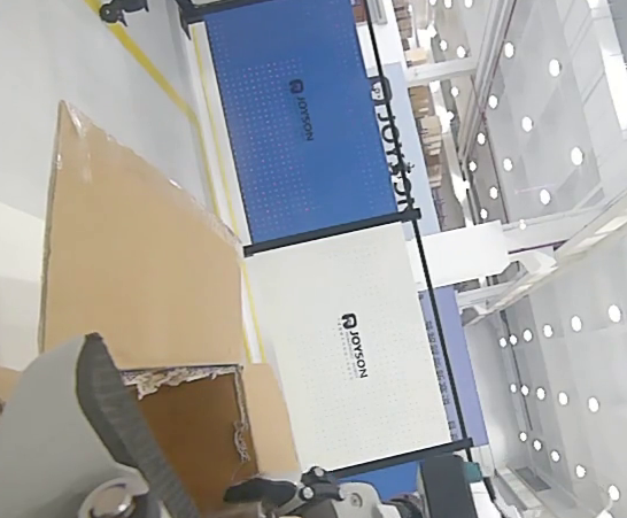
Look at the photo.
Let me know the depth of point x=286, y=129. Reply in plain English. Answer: Its depth is about 3.53m.
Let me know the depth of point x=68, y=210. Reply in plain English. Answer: Its depth is about 0.27m.
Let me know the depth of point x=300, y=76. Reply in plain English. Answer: Its depth is about 3.57m.
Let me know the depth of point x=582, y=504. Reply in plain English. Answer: Its depth is about 5.85m.
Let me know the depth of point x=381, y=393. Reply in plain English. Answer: Its depth is about 3.14m.
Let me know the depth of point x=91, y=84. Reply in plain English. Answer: Its depth is about 2.29m.
